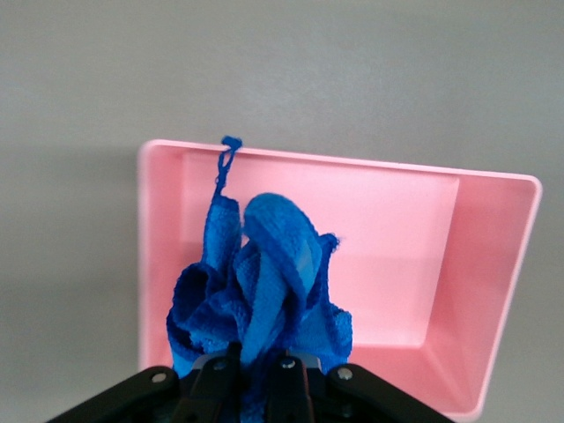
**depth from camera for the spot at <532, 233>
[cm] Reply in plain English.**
The estimated depth of the spot at <532, 233> from the camera is 39.7 cm.

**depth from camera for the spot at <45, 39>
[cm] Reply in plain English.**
The estimated depth of the spot at <45, 39> from the camera is 31.4 cm.

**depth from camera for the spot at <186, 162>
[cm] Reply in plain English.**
The estimated depth of the spot at <186, 162> from the camera is 34.9 cm.

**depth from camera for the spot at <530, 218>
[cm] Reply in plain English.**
The estimated depth of the spot at <530, 218> from the camera is 28.6 cm.

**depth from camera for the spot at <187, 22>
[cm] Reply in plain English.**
The estimated depth of the spot at <187, 22> from the camera is 31.9 cm.

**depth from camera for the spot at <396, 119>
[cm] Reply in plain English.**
The estimated depth of the spot at <396, 119> from the camera is 35.4 cm.

